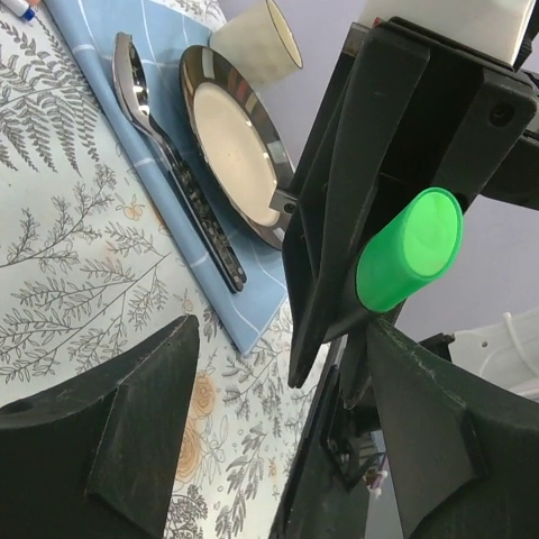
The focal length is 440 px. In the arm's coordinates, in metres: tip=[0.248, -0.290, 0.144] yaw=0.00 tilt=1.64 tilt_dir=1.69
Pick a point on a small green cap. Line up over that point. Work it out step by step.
Small green cap: pixel (414, 249)
Going straight down, the gripper lands at: (281, 326)
Error right in the picture ≈ -0.026 m, ignoring height (the point only appears right of the landing spot because of the viewpoint)
Error up in the picture ≈ -0.018 m, ignoring height (the point only appears above the landing spot because of the viewpoint)
Picture right, in the arm's axes = (cos(yaw), sin(yaw)) = (cos(0.00), sin(0.00)) = (1.000, 0.000)
Picture up, in the arm's axes = (-sin(yaw), cos(yaw)) = (0.000, 1.000)
Move = error right × picture right + error up × picture up = -0.026 × (1.000, 0.000) + (-0.018) × (0.000, 1.000) = (-0.026, -0.018) m
Goal = tip + move = (0.248, -0.290) + (-0.026, -0.018) = (0.222, -0.308) m
Length of the move = √((-0.026)² + (-0.018)²) = 0.032 m
Lined up before the move (within 0.02 m)? 0.032 ≥ 0.02, so no
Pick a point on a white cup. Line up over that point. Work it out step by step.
White cup: pixel (257, 44)
Going straight down, the gripper lands at: (281, 326)
Error right in the picture ≈ 0.008 m, ignoring height (the point only appears left of the landing spot because of the viewpoint)
Error up in the picture ≈ 0.439 m
Picture right, in the arm's axes = (cos(yaw), sin(yaw)) = (cos(0.00), sin(0.00)) = (1.000, 0.000)
Picture up, in the arm's axes = (-sin(yaw), cos(yaw)) = (0.000, 1.000)
Move = error right × picture right + error up × picture up = 0.008 × (1.000, 0.000) + 0.439 × (0.000, 1.000) = (0.008, 0.439) m
Goal = tip + move = (0.248, -0.290) + (0.008, 0.439) = (0.256, 0.149) m
Length of the move = √(0.008² + 0.439²) = 0.439 m
Lined up before the move (within 0.02 m)? 0.439 ≥ 0.02, so no
